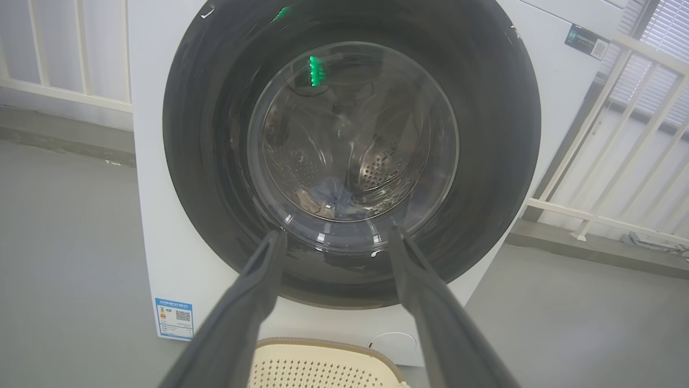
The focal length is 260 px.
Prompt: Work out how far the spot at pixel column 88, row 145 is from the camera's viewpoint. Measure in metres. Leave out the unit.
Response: 1.017

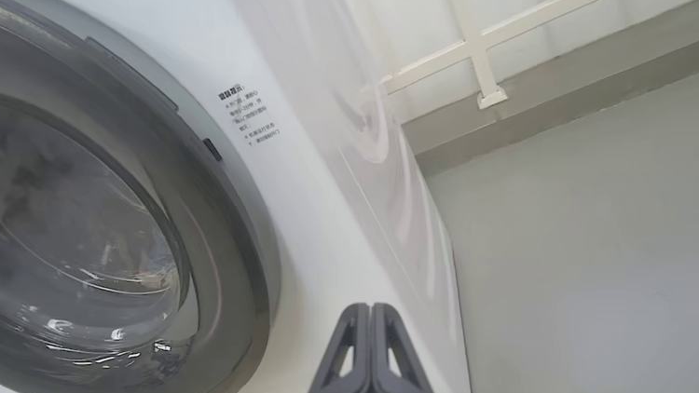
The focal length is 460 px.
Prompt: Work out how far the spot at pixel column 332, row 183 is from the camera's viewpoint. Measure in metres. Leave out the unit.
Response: 0.391

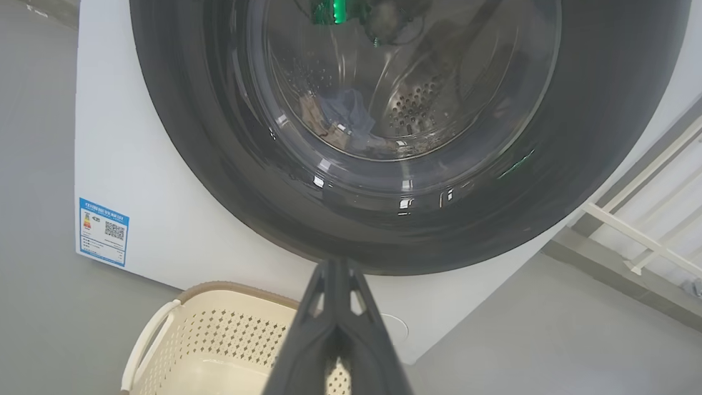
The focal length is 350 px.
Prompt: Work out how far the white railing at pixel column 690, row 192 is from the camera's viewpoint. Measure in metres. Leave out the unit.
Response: 1.408

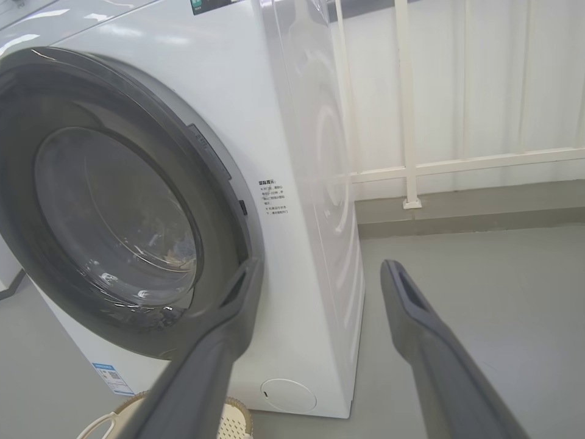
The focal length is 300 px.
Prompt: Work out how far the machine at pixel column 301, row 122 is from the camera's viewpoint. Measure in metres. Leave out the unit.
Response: 0.403

